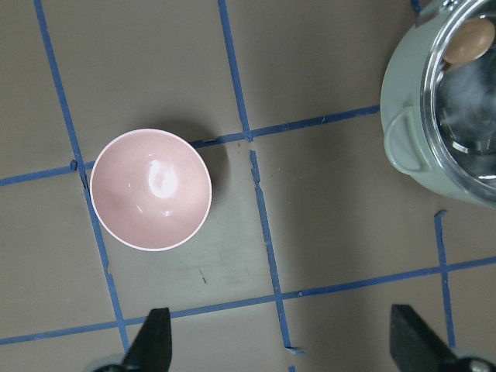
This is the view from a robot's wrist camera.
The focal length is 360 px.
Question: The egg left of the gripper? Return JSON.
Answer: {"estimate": false}

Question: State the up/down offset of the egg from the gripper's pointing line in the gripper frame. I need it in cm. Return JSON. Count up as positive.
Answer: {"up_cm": 19.7}

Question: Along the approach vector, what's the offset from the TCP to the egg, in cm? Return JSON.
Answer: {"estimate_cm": 25.9}

